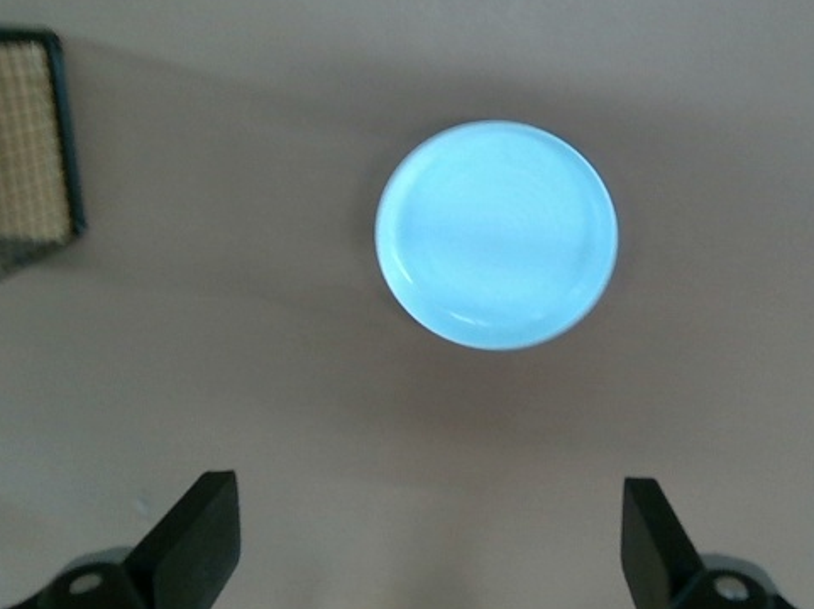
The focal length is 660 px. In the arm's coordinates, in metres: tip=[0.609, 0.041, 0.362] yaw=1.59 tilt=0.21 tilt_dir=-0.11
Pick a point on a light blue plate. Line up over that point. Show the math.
Light blue plate: pixel (496, 234)
Going straight down, the gripper lands at: (473, 182)
Gap right in the picture: about 0.017 m
Gap up in the picture: about -0.042 m
Picture right, in the arm's axes = (cos(yaw), sin(yaw)) = (cos(1.59), sin(1.59)) = (-0.019, 1.000)
Picture up, in the arm's axes = (-sin(yaw), cos(yaw)) = (-1.000, -0.019)
Move = gap right * picture right + gap up * picture up = 0.017 * (-0.019, 1.000) + (-0.042) * (-1.000, -0.019) = (0.042, 0.018) m
Goal = tip + move = (0.609, 0.041) + (0.042, 0.018) = (0.651, 0.059) m
Length of the move = sqrt(0.042^2 + 0.018^2) = 0.046 m
Lined up already (within 0.02 m)? 0.046 >= 0.02, so no
